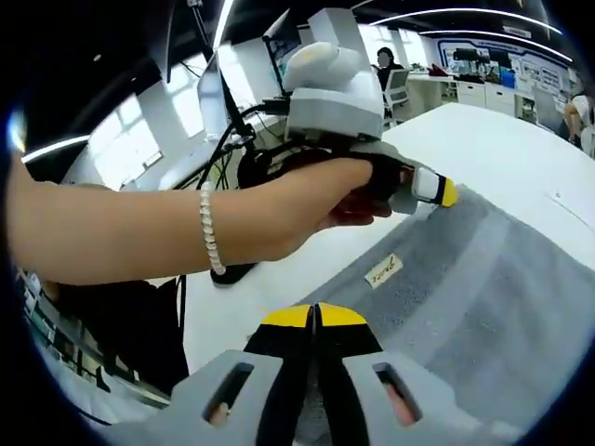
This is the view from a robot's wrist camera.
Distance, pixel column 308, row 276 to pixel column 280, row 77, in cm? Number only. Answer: 161.3
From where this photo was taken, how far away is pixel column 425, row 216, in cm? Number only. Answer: 23.1
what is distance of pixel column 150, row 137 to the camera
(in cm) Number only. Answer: 302.2
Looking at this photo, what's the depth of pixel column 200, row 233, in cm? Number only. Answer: 9.0
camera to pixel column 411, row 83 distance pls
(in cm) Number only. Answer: 213.3
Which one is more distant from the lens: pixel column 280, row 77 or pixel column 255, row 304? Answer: pixel column 280, row 77
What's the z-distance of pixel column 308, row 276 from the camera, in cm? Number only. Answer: 22.5
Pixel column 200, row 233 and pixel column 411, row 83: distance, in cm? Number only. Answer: 328.4
